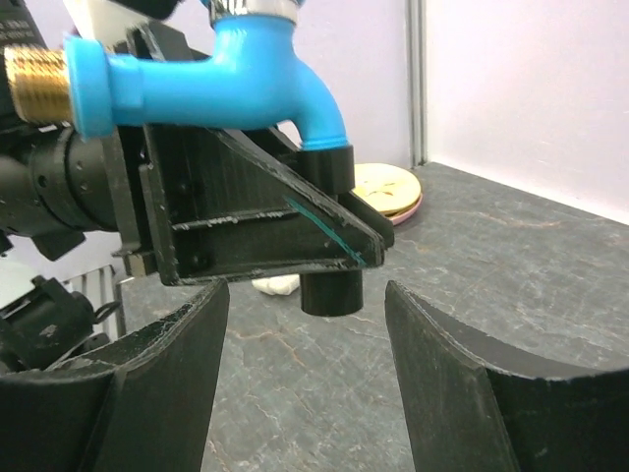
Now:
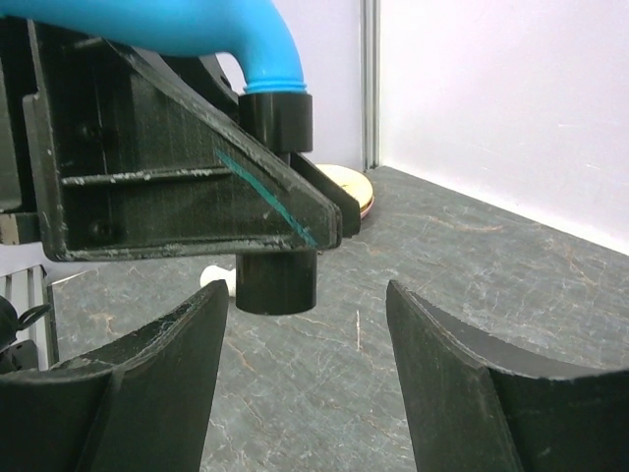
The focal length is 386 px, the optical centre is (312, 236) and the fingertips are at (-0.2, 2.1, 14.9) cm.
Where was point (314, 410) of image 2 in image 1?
[363, 406]
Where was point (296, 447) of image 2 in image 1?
[345, 441]
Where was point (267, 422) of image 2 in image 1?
[318, 415]
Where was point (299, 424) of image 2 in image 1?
[348, 418]
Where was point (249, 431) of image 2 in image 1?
[300, 423]
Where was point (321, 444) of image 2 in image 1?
[370, 439]
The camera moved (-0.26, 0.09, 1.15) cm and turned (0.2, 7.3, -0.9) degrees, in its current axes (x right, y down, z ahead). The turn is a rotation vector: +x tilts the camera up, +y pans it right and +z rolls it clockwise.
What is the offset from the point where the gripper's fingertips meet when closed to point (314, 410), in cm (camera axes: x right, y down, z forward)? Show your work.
In image 1: (363, 406)
Lens distortion: small
With the camera's turn undone = (363, 406) rotated by (-0.2, -7.3, 0.9) degrees = (311, 407)
Shift in x = 311 - 314 = -3 px, too small to triangulate
Depth ~ 37.0 cm
Right of the camera = (x - centre x) * depth / focal length = (314 - 312) * 37.0 / 386 = 0.2 cm
Down from the camera = (y - centre y) * depth / focal length = (410 - 236) * 37.0 / 386 = 16.7 cm
Offset = (right, down, depth) - fingertips = (0.2, 16.7, 37.0) - (-0.2, 2.1, 14.9) = (0.4, 14.6, 22.1) cm
Between the fingers? no
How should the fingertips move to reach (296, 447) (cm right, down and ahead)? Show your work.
In image 1: (345, 441)
Lens distortion: small
With the camera's turn undone = (345, 441) rotated by (-0.2, -7.3, 0.9) degrees = (293, 442)
Shift in y = 442 - 447 = -5 px, too small to triangulate
Depth ~ 33.9 cm
Right of the camera ~ -1.5 cm
Down from the camera ~ 18.7 cm
Offset = (right, down, depth) - fingertips = (-1.5, 18.7, 33.9) - (-0.2, 2.1, 14.9) = (-1.3, 16.6, 19.0) cm
Between the fingers? no
